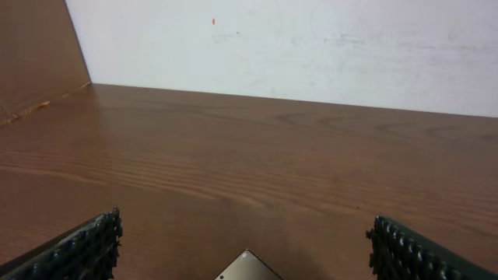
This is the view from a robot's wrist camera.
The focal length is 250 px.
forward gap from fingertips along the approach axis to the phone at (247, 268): 9.2 centimetres
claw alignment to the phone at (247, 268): left 0.3 centimetres / down 14.5 centimetres
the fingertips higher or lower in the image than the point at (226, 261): higher
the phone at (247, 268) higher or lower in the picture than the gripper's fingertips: lower
